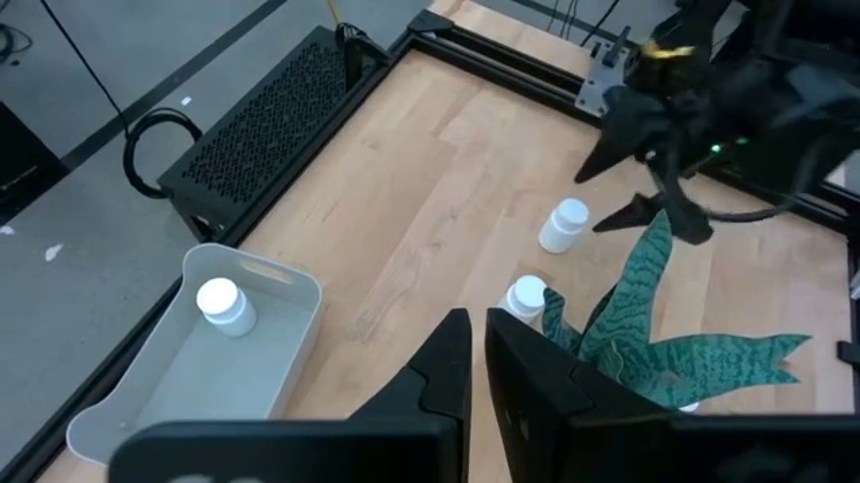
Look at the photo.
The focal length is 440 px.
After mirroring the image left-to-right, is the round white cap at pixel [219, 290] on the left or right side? right
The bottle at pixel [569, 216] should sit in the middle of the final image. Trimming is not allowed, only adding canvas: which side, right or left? right
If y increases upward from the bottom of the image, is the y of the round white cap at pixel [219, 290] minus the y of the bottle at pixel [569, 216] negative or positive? negative
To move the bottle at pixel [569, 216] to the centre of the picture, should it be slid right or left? left
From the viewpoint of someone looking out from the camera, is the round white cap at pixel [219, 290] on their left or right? left
